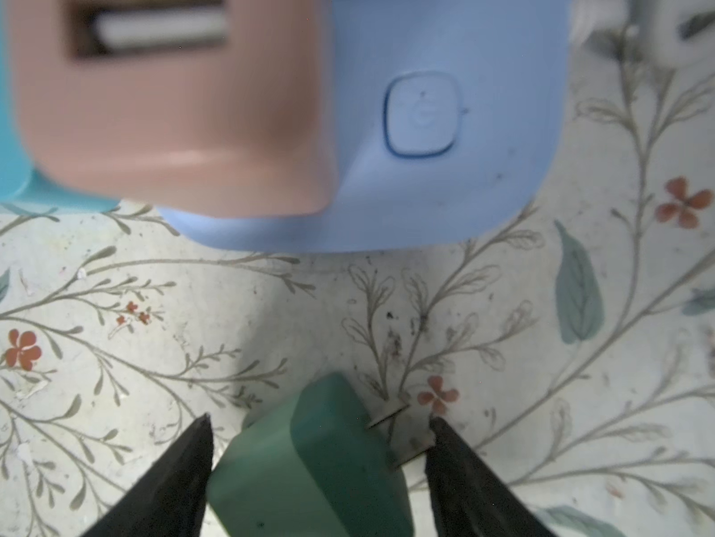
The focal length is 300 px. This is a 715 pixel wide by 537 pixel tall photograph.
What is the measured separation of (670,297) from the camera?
101mm

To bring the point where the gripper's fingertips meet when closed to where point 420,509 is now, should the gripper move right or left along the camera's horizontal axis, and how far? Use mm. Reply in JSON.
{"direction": "right", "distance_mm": 34}

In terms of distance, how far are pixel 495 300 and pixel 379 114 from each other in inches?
2.60

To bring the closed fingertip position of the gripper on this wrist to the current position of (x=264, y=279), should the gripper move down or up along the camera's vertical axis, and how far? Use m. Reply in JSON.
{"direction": "up", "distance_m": 0.045}

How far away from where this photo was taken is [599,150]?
9.7 centimetres

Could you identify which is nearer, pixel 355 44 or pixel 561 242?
pixel 355 44

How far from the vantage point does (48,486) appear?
0.343 ft

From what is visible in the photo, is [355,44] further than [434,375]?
No

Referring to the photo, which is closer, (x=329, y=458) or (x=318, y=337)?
(x=329, y=458)

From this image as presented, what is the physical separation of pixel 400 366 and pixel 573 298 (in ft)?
0.182

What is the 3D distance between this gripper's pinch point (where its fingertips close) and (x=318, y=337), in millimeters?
27

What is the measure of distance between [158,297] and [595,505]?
0.157 m

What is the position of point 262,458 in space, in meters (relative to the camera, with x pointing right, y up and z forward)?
(-0.025, -0.046, 0.076)

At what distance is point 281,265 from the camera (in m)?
0.098

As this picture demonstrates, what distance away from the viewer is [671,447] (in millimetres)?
106

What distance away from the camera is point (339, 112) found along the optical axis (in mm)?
63

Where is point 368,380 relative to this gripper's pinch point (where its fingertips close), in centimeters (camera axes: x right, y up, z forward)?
(1.6, 1.4, 0.8)

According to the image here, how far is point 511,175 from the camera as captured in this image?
6.7cm

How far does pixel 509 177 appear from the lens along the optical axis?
2.62 inches

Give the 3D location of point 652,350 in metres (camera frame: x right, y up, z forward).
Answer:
(0.087, -0.023, 0.103)

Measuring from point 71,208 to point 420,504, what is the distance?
14.4cm

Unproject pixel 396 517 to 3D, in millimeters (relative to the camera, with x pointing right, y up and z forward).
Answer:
(10, -61, 82)

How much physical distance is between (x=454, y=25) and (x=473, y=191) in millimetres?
31

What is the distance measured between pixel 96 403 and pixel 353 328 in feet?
0.327

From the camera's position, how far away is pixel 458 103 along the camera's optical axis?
6.4 cm
